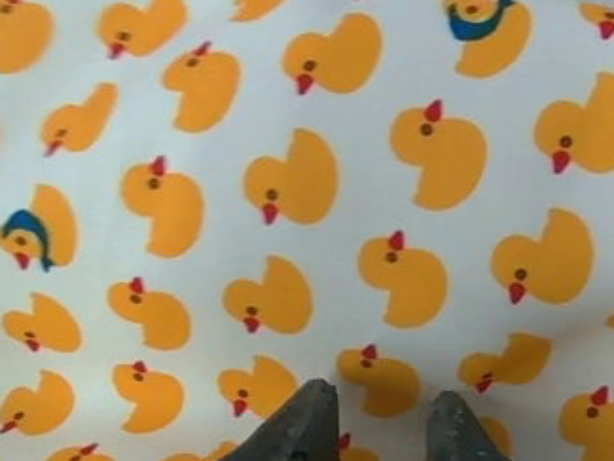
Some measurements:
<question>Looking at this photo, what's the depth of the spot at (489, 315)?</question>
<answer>144 mm</answer>
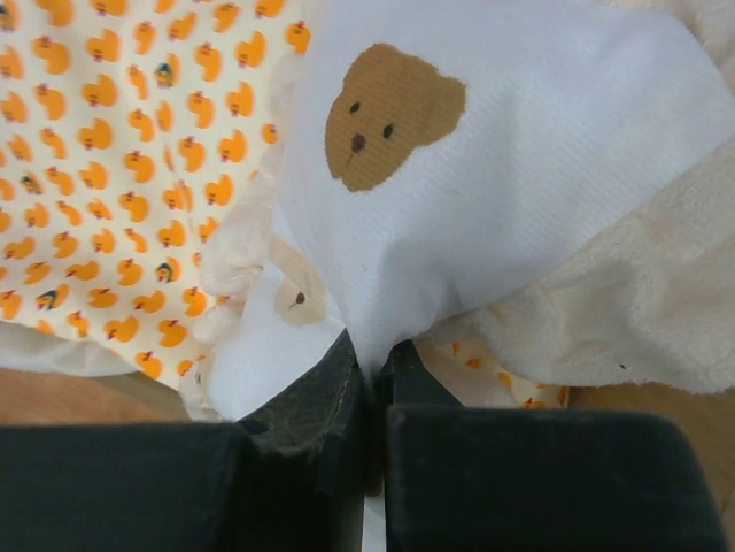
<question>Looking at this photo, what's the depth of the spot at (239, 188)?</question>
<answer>237 mm</answer>
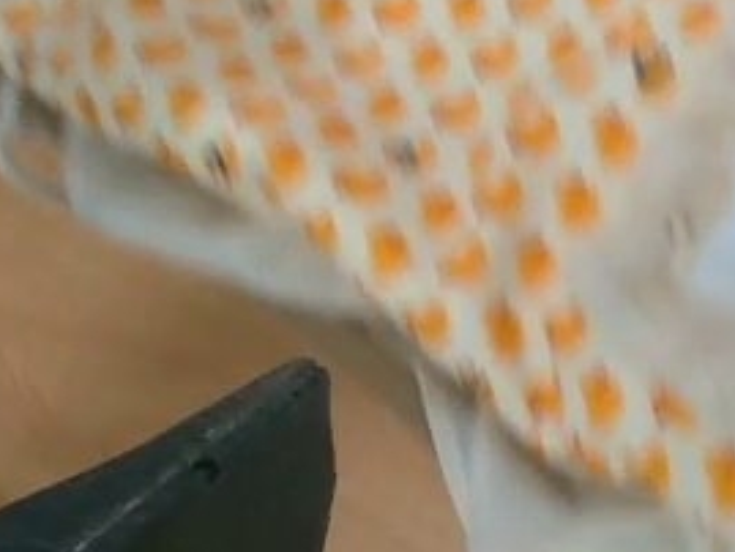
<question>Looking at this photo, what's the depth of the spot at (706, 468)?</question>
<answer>288 mm</answer>
